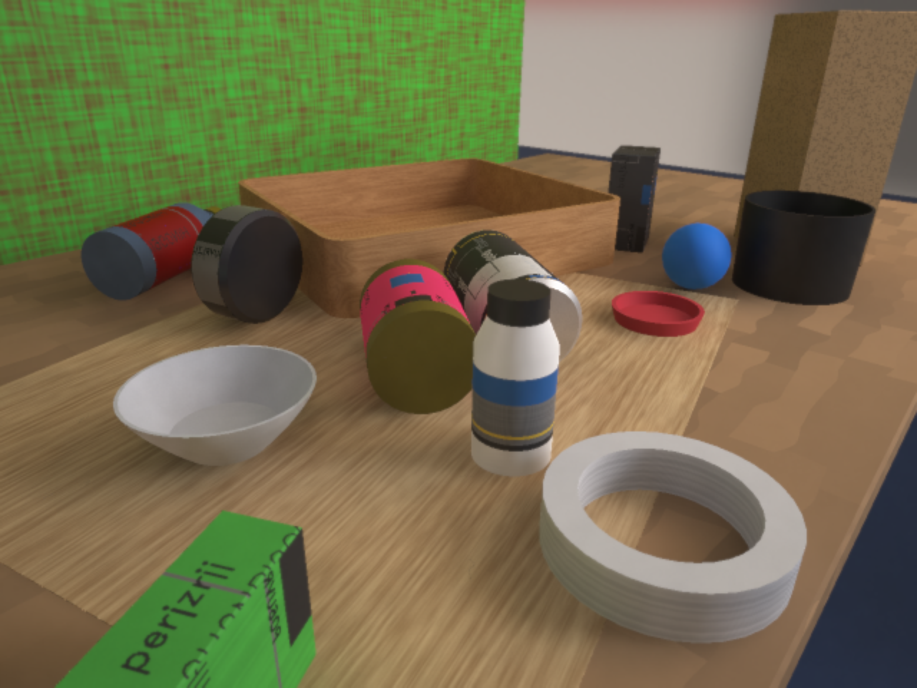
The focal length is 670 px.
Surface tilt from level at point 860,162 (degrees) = 90 deg
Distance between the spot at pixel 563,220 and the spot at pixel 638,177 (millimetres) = 117mm
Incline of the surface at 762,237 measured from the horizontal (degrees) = 89 deg
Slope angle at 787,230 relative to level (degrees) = 89 deg
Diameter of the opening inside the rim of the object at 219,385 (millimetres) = 95mm
